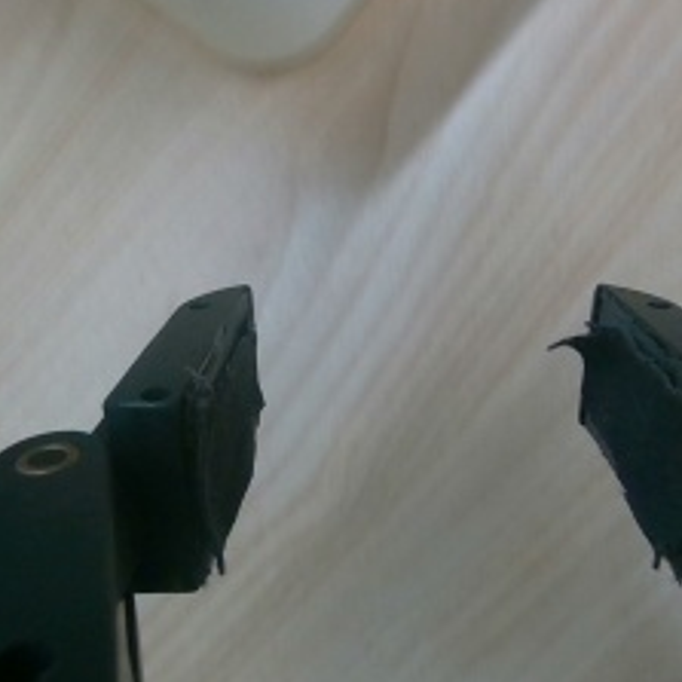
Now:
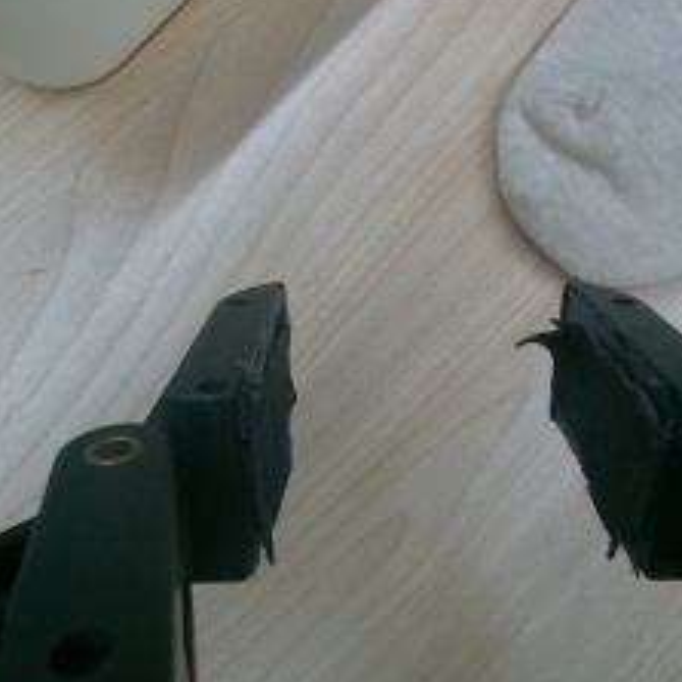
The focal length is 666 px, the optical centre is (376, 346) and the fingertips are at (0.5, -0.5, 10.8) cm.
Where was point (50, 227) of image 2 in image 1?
[272, 206]
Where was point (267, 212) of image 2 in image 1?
[495, 167]
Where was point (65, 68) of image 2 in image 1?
[275, 40]
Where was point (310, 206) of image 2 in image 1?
[543, 155]
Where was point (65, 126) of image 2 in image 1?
[283, 105]
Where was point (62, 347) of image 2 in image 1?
[292, 322]
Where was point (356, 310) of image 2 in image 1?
[601, 266]
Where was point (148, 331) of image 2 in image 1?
[376, 304]
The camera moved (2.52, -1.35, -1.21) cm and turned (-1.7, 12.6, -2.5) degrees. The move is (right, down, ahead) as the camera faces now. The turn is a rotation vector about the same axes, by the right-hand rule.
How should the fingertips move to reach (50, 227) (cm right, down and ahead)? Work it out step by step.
Same point in image 1: (272, 206)
Lens distortion: small
Without the rotation = (272, 206) rotated by (1.7, -12.6, 2.5) degrees = (120, 168)
Parallax in x = 120 - 50 = 70 px
Pixels from centre = 120 - 376 = -256 px
Depth = (focal length * move right - pixels from centre * move ahead) / parallax = (666 * 2.52 - (-256) * (-1.21)) / 70 = (1678.32 - 309.76) / 70 = 1368.56 / 70 = 19.6 cm
Right of the camera = (x - centre x) * depth / focal length = (50 - 376) * 19.6 / 666 = -9.6 cm
Down from the camera = (y - centre y) * depth / focal length = (227 - 346) * 19.6 / 666 = -3.5 cm
From the fingertips = (right, down, depth) - fingertips = (-9.6, -3.5, 19.6) - (0.5, -0.5, 10.8) = (-10.1, -3.0, 8.8) cm
Between the fingers? no
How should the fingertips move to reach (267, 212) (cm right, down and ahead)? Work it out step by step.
Same point in image 1: (495, 167)
Lens distortion: small
Without the rotation = (495, 167) rotated by (1.7, -12.6, 2.5) degrees = (356, 151)
Parallax in x = 356 - 267 = 89 px
Pixels from centre = 356 - 376 = -20 px
Depth = (focal length * move right - pixels from centre * move ahead) / parallax = (666 * 2.52 - (-20) * (-1.21)) / 89 = (1678.32 - 24.2) / 89 = 1654.12 / 89 = 18.6 cm
Right of the camera = (x - centre x) * depth / focal length = (267 - 376) * 18.6 / 666 = -3.0 cm
Down from the camera = (y - centre y) * depth / focal length = (212 - 346) * 18.6 / 666 = -3.7 cm
From the fingertips = (right, down, depth) - fingertips = (-3.0, -3.7, 18.6) - (0.5, -0.5, 10.8) = (-3.5, -3.2, 7.8) cm
Between the fingers? no
